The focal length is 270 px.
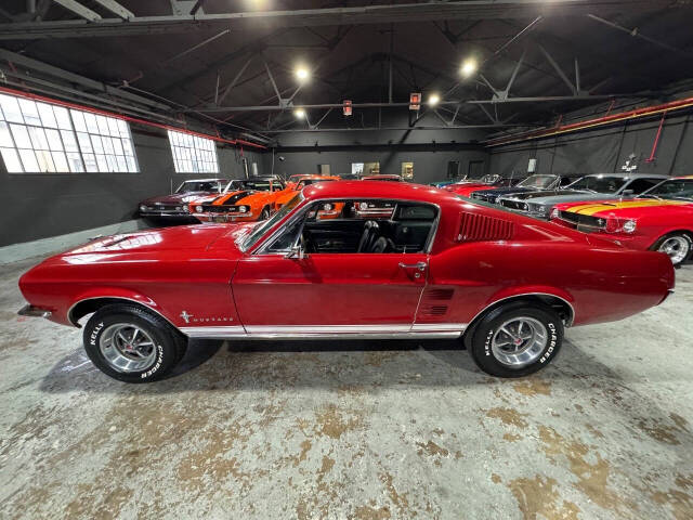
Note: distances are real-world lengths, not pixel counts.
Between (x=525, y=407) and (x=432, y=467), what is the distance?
2.95 ft

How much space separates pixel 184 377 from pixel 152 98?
1078 centimetres

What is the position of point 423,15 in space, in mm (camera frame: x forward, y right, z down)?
(4332, 1260, -3973)

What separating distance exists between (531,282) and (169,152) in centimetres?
1266

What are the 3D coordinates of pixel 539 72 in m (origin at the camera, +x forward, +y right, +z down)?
(9.98, 7.24, -7.04)

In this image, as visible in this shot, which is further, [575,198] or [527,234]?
[575,198]

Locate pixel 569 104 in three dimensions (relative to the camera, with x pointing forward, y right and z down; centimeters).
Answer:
(1233, 1030, -720)

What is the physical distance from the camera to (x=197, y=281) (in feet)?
6.27

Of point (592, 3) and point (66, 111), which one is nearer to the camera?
point (592, 3)

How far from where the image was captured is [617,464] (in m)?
1.54

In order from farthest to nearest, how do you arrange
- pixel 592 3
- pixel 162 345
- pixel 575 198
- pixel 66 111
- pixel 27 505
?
pixel 66 111 → pixel 575 198 → pixel 592 3 → pixel 162 345 → pixel 27 505

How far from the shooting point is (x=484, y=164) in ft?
65.5

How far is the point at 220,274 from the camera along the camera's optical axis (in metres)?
1.91

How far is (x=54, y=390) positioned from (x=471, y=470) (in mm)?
3126

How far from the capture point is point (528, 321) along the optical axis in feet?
6.90

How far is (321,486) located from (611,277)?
7.94ft

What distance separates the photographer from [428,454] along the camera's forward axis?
1606mm

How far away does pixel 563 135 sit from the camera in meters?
13.2

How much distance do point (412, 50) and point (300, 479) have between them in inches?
559

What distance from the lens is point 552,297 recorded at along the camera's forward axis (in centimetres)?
203

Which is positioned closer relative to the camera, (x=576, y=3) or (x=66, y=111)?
(x=576, y=3)

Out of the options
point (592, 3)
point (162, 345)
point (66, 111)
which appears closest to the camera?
point (162, 345)

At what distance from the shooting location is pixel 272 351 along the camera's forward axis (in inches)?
101
